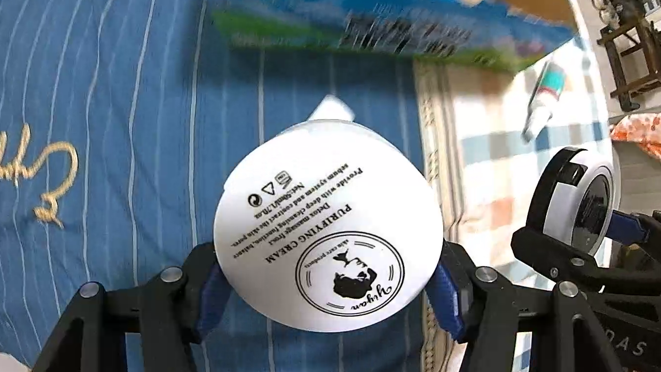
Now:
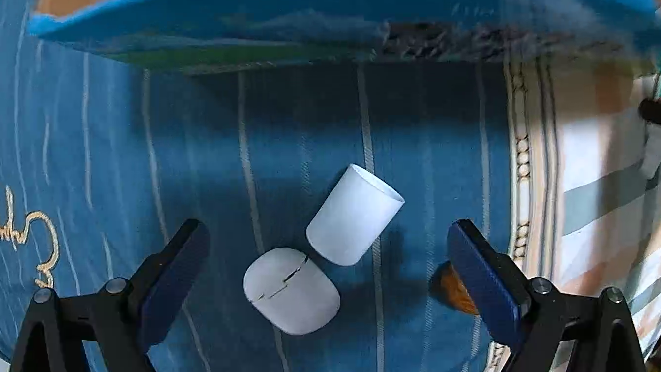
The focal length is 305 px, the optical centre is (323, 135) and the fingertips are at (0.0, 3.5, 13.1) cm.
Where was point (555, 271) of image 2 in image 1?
[463, 189]
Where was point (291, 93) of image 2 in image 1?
[291, 64]
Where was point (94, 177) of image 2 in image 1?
[137, 112]
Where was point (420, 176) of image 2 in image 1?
[363, 117]
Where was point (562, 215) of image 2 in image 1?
[461, 150]
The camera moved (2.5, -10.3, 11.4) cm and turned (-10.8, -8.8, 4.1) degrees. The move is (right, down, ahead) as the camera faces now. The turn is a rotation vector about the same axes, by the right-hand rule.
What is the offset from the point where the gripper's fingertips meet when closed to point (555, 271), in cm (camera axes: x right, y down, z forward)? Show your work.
In image 1: (463, 189)
Lens distortion: too large to triangulate
Depth by eye ≈ 15.3 cm
Right of the camera ≈ 16.5 cm
Down from the camera ≈ 9.7 cm
From the fingertips = (right, down, depth) - fingertips = (16.5, 9.7, 15.3) - (0.0, 3.5, 13.1) = (16.5, 6.2, 2.2) cm
Between the fingers? no
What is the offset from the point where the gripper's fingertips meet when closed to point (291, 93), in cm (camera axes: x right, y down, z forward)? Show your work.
In image 1: (291, 64)
Lens distortion: small
With the camera's turn undone = (291, 64) rotated by (10.8, 8.8, -4.1) degrees = (330, 1)
Shift in y = 1 - 93 = -92 px
Pixels from centre = 1 - 135 = -134 px
Depth = (focal length * move down - pixels from centre * move ahead) / shift = (305 * (-10.3) - (-134) * 11.4) / (-92) = (-3141.5 - (-1527.6)) / (-92) = -1613.9 / (-92) = 17.5 cm
Right of the camera = (x - centre x) * depth / focal length = (291 - 323) * 17.5 / 305 = -1.8 cm
Down from the camera = (y - centre y) * depth / focal length = (93 - 135) * 17.5 / 305 = -2.4 cm
From the fingertips = (right, down, depth) - fingertips = (-1.8, -2.4, 17.5) - (0.0, 3.5, 13.1) = (-1.8, -5.9, 4.4) cm
Between the fingers? no
